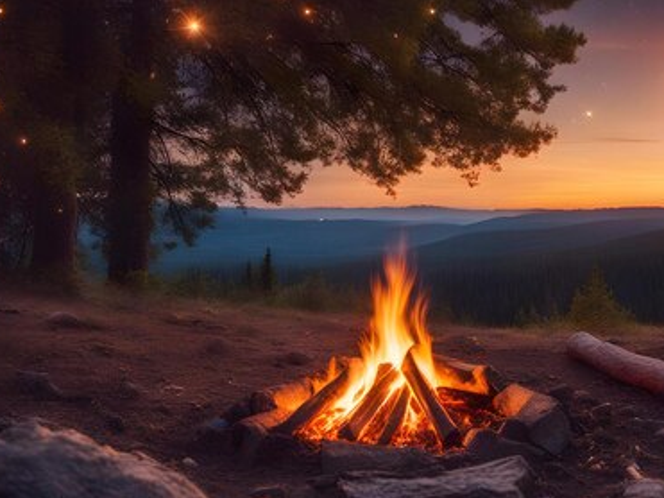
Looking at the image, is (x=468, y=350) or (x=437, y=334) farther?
(x=437, y=334)

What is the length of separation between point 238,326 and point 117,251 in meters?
4.53

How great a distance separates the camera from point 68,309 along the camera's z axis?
38.4 ft

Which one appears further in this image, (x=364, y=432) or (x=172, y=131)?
(x=172, y=131)

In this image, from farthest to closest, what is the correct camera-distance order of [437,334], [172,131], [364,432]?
[172,131] → [437,334] → [364,432]

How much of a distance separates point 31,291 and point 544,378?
8517mm

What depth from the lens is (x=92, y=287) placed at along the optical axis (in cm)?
1435

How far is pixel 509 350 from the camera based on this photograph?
1043 cm

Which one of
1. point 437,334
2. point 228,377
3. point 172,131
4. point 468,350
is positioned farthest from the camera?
point 172,131

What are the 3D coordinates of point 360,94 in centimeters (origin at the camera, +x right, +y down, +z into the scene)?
(51, -269, 1341)

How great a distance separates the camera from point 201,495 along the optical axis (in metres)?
4.57

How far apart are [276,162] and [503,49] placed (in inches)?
184

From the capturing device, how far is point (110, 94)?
1458 cm

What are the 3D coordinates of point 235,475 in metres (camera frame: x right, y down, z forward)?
(-0.71, 1.68, 5.80)

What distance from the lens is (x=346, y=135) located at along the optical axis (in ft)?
46.4

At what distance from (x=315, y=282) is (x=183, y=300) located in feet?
11.4

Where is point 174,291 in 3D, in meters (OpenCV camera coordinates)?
(-3.34, 0.91, 17.00)

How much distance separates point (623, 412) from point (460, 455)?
2469mm

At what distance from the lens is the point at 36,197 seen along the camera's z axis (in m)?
14.6

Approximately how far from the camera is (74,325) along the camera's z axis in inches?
395

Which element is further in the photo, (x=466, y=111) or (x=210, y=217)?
(x=210, y=217)

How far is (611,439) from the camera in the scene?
6.49 meters

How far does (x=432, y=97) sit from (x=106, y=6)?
590 cm
